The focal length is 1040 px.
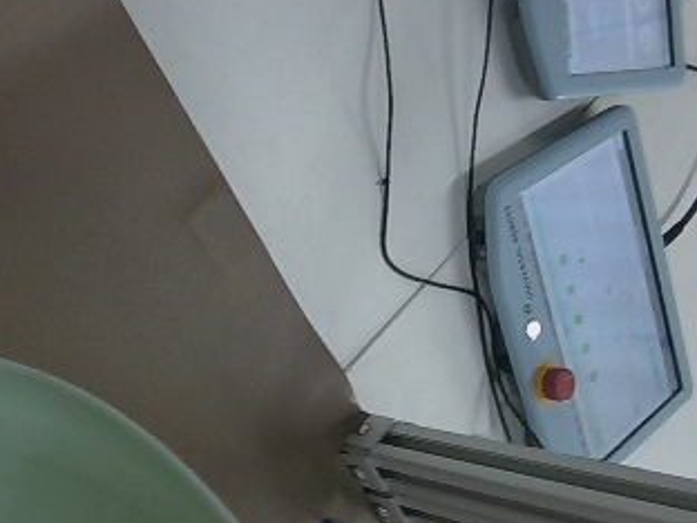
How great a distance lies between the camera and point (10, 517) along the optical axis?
0.21 metres

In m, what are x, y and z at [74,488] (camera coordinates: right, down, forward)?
(-0.058, 0.048, 0.213)

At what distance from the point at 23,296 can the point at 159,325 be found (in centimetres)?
8.7

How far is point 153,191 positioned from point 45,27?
0.10 metres

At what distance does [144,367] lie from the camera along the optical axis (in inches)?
21.69

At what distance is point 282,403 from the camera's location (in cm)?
64.5

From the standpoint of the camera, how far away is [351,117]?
0.76m

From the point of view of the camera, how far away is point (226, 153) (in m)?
0.64

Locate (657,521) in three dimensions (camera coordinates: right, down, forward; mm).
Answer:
(152, 128, 507)

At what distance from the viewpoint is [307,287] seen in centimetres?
69.4

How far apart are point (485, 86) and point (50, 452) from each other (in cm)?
68.6

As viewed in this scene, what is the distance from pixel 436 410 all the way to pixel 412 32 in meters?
0.29

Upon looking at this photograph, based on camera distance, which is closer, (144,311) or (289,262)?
(144,311)

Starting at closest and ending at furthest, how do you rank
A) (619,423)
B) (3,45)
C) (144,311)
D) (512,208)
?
(3,45), (144,311), (512,208), (619,423)

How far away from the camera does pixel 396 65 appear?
0.80 metres

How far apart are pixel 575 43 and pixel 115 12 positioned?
0.47 m

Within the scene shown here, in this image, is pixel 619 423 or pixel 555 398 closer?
pixel 555 398

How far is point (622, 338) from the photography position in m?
0.93

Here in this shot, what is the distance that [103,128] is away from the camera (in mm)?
534

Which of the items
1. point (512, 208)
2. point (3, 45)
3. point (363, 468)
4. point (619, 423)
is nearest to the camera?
point (3, 45)

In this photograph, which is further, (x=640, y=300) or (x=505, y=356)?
(x=640, y=300)

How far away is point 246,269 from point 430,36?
28.6 cm

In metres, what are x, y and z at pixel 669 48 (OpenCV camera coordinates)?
(0.285, -0.188, 0.963)
